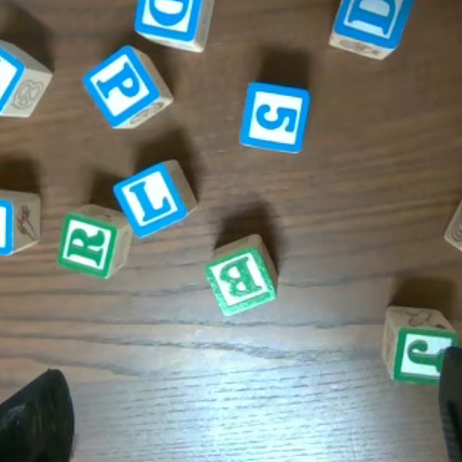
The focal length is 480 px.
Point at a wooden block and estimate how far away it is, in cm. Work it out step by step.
Location: (419, 335)
Opposite edges: (417, 383), (422, 309)
Size in pixels = sqrt((422 - 417)**2 + (383 - 309)**2) = 74 px
Real size ~ 3.9 cm
Distance = focal length * real size / size in pixels = 480 * 3.9 / 74 = 25.3 cm
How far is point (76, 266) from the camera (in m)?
0.25
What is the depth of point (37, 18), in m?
0.26
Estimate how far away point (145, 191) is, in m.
0.24
